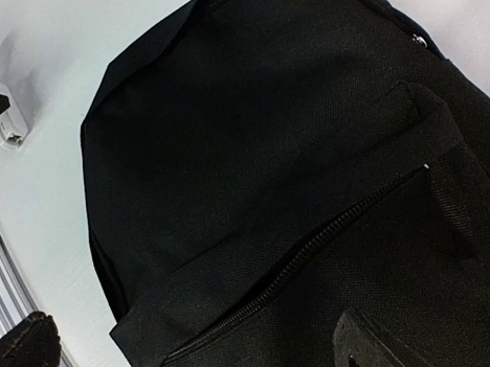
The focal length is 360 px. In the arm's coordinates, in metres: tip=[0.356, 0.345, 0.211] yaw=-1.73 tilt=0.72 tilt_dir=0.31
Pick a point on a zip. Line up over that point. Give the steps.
Zip: pixel (252, 306)
Where the gripper would land: (251, 293)
Offset right in the picture: about 0.002 m
Offset up in the picture: about -0.005 m
Picture right, in the arm's axes = (cos(yaw), sin(yaw)) = (cos(-1.73), sin(-1.73)) = (-0.159, -0.987)
Picture up, in the arm's axes = (-sin(yaw), cos(yaw)) = (0.987, -0.159)
Move = offset right * picture right + offset up * picture up = 0.002 * (-0.159, -0.987) + (-0.005) * (0.987, -0.159) = (-0.005, -0.001) m
Goal = tip + move = (0.356, 0.345) + (-0.005, -0.001) = (0.351, 0.344) m
Length of the move = sqrt((-0.005)^2 + (-0.001)^2) = 0.005 m
Lined up to begin with (within 0.02 m)? 0.005 < 0.02, so yes
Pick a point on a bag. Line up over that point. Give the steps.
Bag: pixel (364, 168)
Where the gripper would land: (251, 293)
Offset right in the picture: about 0.048 m
Offset up in the picture: about 0.050 m
Picture right, in the arm's axes = (cos(yaw), sin(yaw)) = (cos(-1.73), sin(-1.73)) = (-0.159, -0.987)
Picture up, in the arm's axes = (-sin(yaw), cos(yaw)) = (0.987, -0.159)
Move = offset right * picture right + offset up * picture up = 0.048 * (-0.159, -0.987) + 0.050 * (0.987, -0.159) = (0.042, -0.055) m
Goal = tip + move = (0.356, 0.345) + (0.042, -0.055) = (0.398, 0.290) m
Length of the move = sqrt(0.042^2 + (-0.055)^2) = 0.069 m
Lined up to begin with (within 0.02 m)? 0.069 >= 0.02, so no
